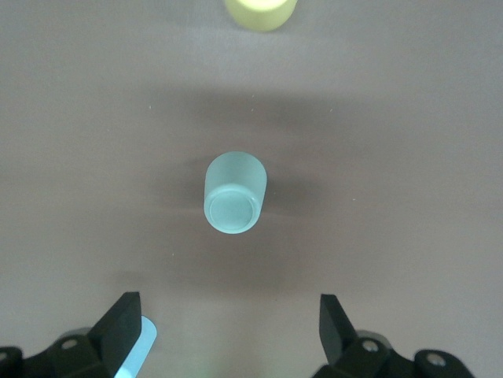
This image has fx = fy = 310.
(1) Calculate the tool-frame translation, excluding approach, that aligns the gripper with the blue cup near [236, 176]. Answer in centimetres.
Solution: The gripper should go 0.5 cm left and 5.6 cm up.
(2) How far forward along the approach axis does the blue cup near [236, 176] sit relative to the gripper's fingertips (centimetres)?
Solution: The blue cup near [236, 176]: 15.4 cm.
